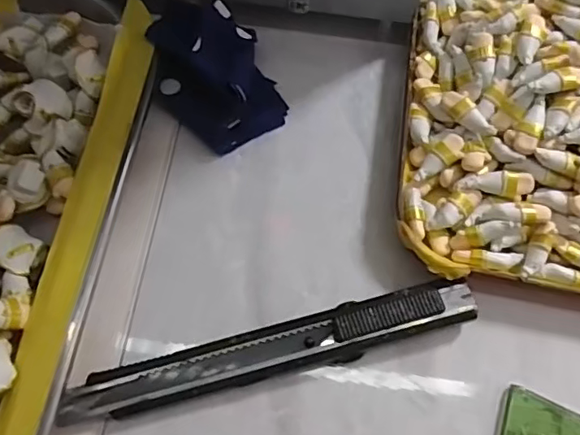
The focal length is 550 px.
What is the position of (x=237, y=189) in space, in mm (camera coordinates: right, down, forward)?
(-19, -10, 204)

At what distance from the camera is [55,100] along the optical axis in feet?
0.64

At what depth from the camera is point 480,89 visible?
19.9 cm

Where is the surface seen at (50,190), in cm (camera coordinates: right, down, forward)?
(-8.0, -0.9, 18.6)

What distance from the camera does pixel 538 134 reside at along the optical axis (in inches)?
7.41

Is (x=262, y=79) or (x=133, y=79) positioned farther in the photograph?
(x=262, y=79)

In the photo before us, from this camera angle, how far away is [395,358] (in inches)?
7.21

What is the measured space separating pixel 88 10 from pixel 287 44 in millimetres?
79

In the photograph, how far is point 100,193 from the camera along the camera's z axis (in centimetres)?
18.0

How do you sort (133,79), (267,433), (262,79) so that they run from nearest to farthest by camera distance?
(267,433) → (133,79) → (262,79)

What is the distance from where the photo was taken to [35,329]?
0.17 m

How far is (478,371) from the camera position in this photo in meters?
0.18

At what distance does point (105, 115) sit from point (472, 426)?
0.16 metres

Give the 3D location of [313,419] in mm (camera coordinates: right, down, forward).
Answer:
(7, 62, 175)

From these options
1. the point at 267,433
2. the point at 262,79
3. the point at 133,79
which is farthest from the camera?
the point at 262,79

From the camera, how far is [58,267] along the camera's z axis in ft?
0.56

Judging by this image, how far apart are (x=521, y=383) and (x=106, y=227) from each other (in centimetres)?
14.2

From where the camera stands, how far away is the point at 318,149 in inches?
8.32

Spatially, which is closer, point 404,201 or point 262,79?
point 404,201

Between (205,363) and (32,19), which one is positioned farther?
(32,19)

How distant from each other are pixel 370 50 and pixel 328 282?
0.10 meters

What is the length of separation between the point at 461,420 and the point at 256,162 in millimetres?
112

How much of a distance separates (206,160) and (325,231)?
5.2cm
